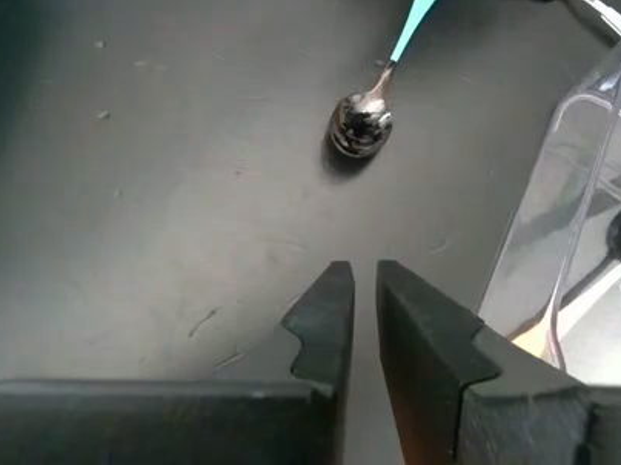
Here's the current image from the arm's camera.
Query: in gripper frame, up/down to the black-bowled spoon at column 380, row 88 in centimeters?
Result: up: 1.3 cm
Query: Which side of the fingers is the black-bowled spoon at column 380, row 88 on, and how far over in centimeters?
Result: right: 2.8 cm
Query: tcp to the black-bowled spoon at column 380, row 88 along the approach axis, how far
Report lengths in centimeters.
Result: 20.4 cm
